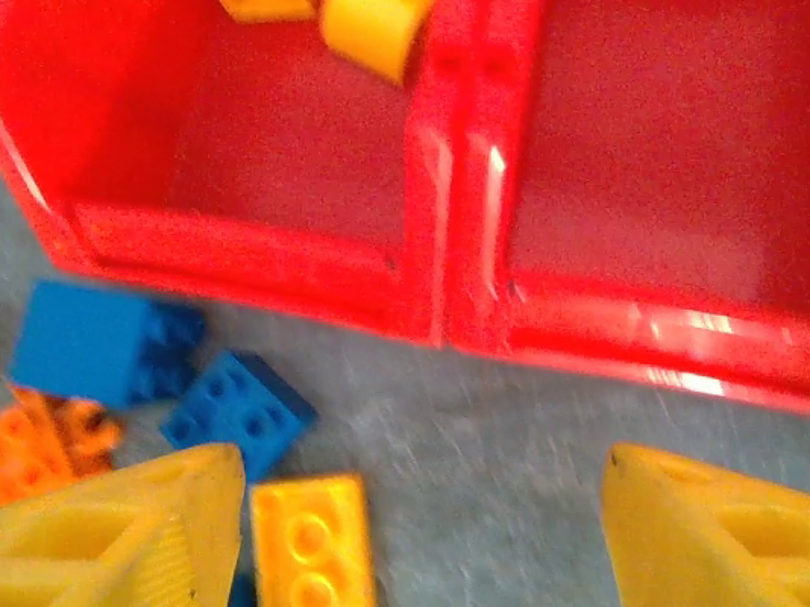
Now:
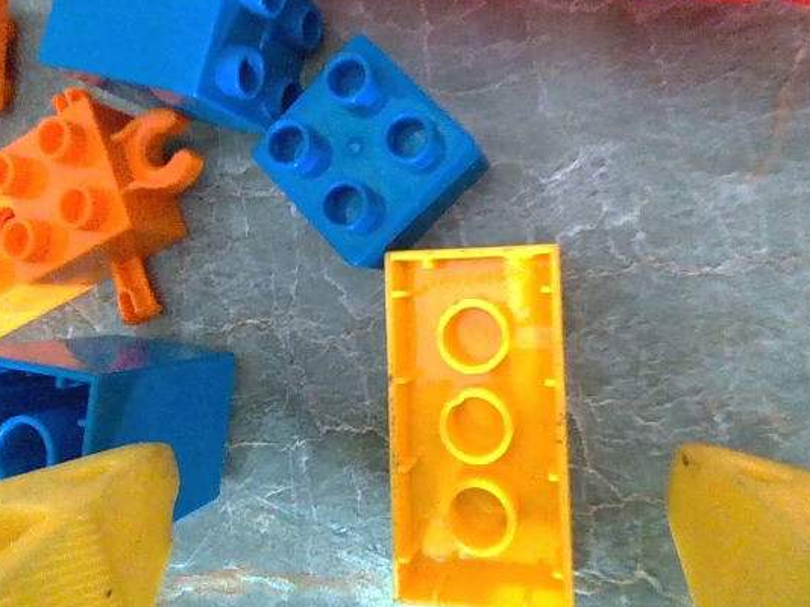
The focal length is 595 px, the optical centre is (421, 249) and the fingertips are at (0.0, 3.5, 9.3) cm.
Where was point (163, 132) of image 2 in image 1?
[94, 408]
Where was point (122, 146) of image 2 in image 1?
[64, 421]
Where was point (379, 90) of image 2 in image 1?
[240, 391]
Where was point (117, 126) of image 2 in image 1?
[59, 406]
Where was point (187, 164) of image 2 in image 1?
[114, 432]
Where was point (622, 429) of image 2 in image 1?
[410, 583]
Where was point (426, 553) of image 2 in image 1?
out of view
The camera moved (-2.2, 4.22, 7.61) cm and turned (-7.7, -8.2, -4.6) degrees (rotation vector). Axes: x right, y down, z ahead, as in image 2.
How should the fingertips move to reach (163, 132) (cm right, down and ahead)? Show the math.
Match in image 1: (94, 408)
Lens distortion: small
Without the rotation = (94, 408) rotated by (7.7, 8.2, 4.6) degrees = (196, 296)
Parallax in y = 296 - 132 = 164 px
Pixels from centre = 296 - 249 = 47 px
Depth = (focal length × move down - pixels from centre × move ahead) / parallax = (595 × 4.22 - 47 × 7.61) / 164 = (2510.9 - 357.67) / 164 = 2153.23 / 164 = 13.1 cm
Right of the camera = (x - centre x) × depth / focal length = (163 - 421) × 13.1 / 595 = -5.7 cm
Down from the camera = (y - centre y) × depth / focal length = (132 - 249) × 13.1 / 595 = -2.6 cm
Offset = (right, down, depth) - fingertips = (-5.7, -2.6, 13.1) - (0.0, 3.5, 9.3) = (-5.7, -6.1, 3.8) cm
Between the fingers? no
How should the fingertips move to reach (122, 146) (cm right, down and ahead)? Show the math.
Match in image 1: (64, 421)
Lens distortion: small
Without the rotation = (64, 421) rotated by (7.7, 8.2, 4.6) degrees = (170, 305)
Parallax in y = 305 - 146 = 159 px
Pixels from centre = 305 - 249 = 56 px
Depth = (focal length × move down - pixels from centre × move ahead) / parallax = (595 × 4.22 - 56 × 7.61) / 159 = (2510.9 - 426.16) / 159 = 2084.74 / 159 = 13.1 cm
Right of the camera = (x - centre x) × depth / focal length = (122 - 421) × 13.1 / 595 = -6.6 cm
Down from the camera = (y - centre y) × depth / focal length = (146 - 249) × 13.1 / 595 = -2.3 cm
Offset = (right, down, depth) - fingertips = (-6.6, -2.3, 13.1) - (0.0, 3.5, 9.3) = (-6.6, -5.8, 3.8) cm
Between the fingers? no
